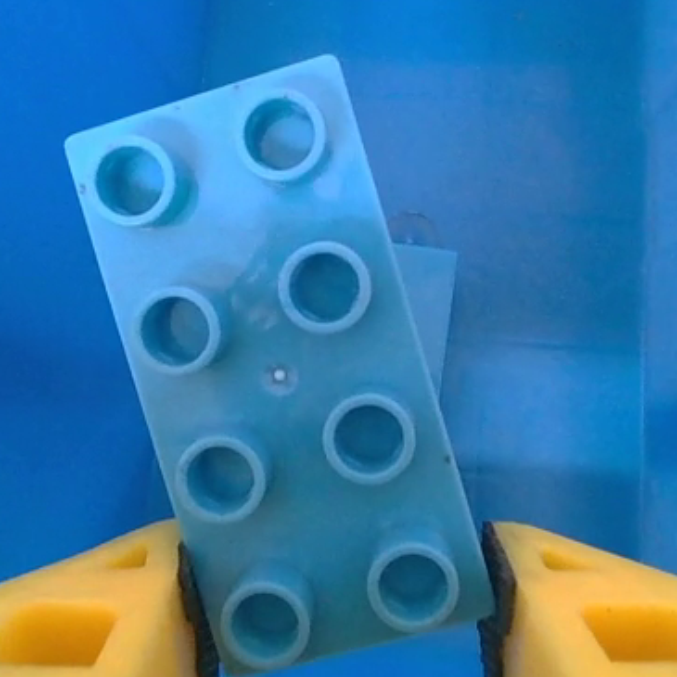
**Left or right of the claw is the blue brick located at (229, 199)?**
Left

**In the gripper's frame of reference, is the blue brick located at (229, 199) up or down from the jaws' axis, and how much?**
Up 45 millimeters

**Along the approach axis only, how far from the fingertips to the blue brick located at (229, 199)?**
10 millimeters

